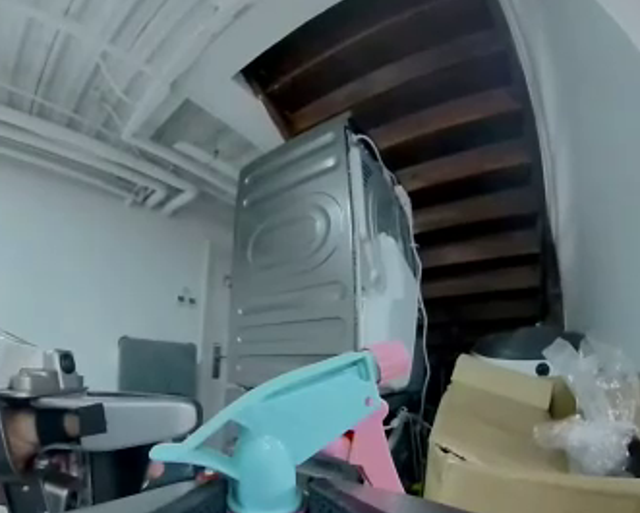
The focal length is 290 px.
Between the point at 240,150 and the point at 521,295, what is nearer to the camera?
the point at 521,295

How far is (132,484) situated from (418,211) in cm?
191.0

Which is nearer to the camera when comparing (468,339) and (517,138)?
(517,138)

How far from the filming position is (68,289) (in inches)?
60.19

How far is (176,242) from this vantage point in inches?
91.39

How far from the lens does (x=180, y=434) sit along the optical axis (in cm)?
14.4

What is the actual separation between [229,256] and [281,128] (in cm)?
147.2

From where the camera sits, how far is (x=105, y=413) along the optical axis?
0.409 ft

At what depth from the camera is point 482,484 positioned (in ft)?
0.803

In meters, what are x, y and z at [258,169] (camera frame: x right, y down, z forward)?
(-0.218, -0.322, 1.064)

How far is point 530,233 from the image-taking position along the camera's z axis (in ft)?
5.357

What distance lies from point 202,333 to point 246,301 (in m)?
1.643

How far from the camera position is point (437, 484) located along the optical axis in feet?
0.948

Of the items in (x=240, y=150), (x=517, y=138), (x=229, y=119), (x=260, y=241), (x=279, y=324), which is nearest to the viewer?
(x=279, y=324)

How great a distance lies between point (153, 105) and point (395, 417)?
1.823m

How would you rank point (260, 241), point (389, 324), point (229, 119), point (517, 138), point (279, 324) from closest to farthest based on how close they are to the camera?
point (389, 324)
point (279, 324)
point (260, 241)
point (517, 138)
point (229, 119)

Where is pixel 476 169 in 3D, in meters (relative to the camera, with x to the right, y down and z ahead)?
(0.823, -0.482, 1.511)

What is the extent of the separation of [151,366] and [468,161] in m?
2.324

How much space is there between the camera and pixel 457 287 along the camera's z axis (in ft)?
6.512

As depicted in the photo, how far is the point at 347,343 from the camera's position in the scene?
0.687 meters

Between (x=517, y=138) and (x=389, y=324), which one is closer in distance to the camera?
(x=389, y=324)

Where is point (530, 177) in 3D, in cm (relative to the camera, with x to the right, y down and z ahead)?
(114.6, -47.8, 148.5)

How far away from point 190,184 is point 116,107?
743mm
